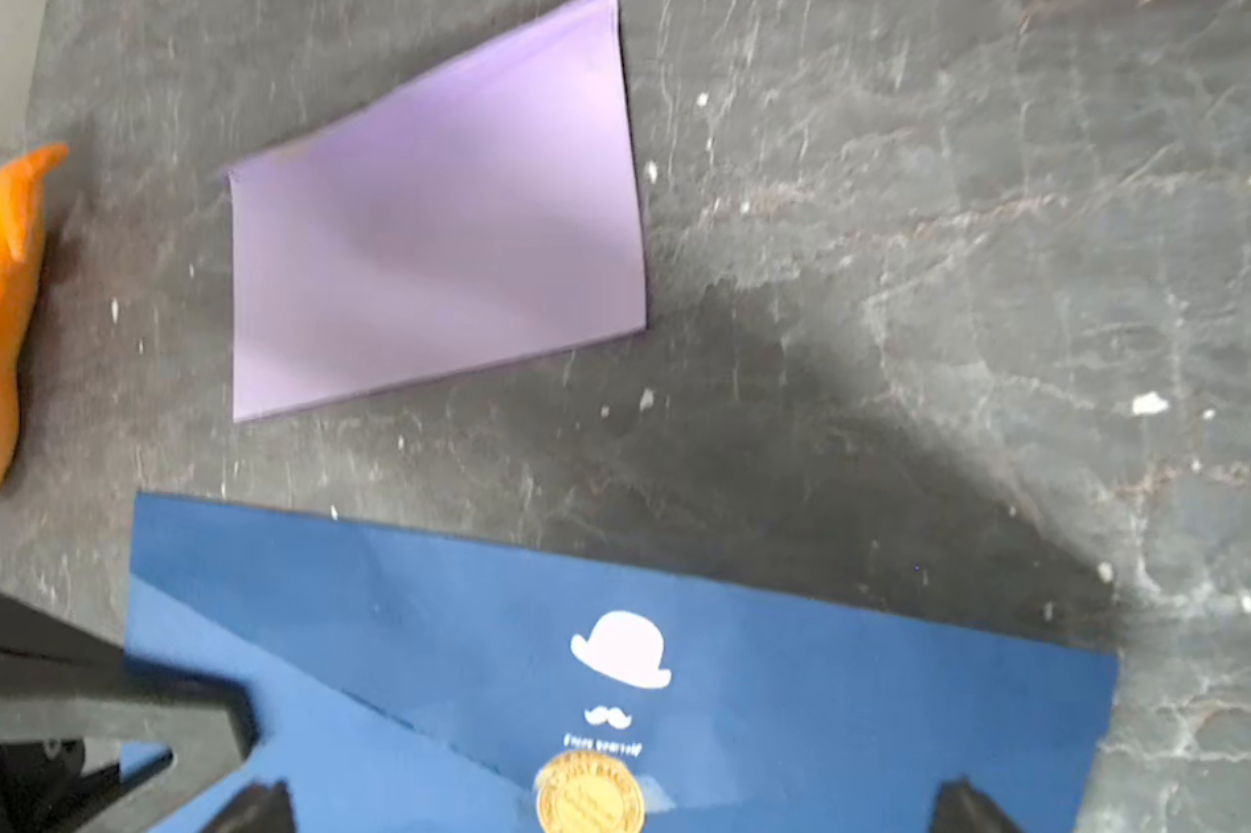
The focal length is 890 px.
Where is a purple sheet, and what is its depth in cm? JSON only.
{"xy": [443, 226], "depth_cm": 33.7}
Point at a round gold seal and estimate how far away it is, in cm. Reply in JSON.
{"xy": [593, 809], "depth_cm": 19.7}
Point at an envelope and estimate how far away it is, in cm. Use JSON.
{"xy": [434, 661], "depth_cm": 19.4}
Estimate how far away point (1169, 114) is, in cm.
21.2
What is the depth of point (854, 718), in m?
0.187
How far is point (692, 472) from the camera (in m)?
0.272
